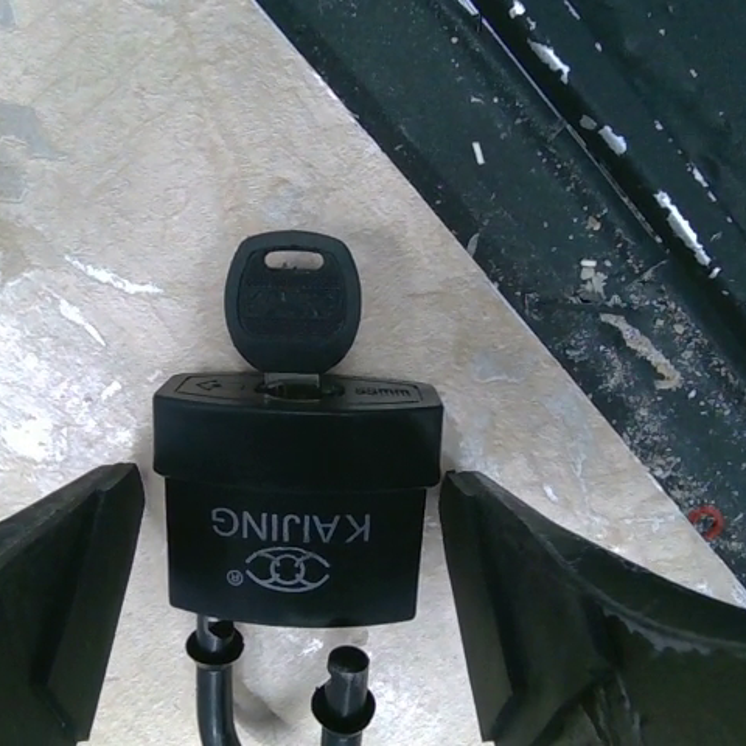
Measured at the fingertips, my distance to the black padlock is 2.4 centimeters.
